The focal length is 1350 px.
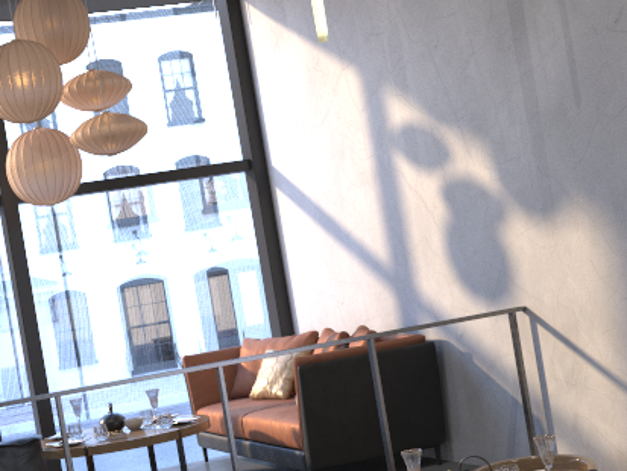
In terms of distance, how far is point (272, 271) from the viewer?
31.5ft

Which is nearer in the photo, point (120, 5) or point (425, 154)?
point (425, 154)

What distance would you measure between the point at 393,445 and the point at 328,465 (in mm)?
398

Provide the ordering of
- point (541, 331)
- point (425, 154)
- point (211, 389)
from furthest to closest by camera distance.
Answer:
point (211, 389), point (425, 154), point (541, 331)

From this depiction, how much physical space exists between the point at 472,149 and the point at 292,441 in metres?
1.89

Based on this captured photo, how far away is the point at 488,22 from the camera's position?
6687 mm

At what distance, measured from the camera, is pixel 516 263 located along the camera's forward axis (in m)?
6.75

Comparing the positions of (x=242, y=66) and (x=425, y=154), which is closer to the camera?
(x=425, y=154)

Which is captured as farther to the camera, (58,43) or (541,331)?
(58,43)

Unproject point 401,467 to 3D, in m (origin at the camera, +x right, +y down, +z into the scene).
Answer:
(0.50, 1.32, 7.73)

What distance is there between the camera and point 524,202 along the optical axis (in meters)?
6.61

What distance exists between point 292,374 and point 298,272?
1012 millimetres

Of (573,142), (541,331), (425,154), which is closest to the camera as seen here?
(573,142)

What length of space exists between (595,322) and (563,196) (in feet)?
1.93

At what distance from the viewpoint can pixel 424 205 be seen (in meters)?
7.55

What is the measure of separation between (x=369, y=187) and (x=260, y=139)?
1704mm

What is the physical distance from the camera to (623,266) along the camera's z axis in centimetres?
597

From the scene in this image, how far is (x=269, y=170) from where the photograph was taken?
9625mm

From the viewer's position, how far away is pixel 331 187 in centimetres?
867

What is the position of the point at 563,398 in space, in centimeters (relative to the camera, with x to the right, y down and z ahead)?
(118, 78, 654)

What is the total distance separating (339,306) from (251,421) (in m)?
1.14

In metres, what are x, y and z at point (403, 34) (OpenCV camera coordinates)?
(0.48, -1.09, 7.50)

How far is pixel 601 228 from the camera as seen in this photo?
19.9ft
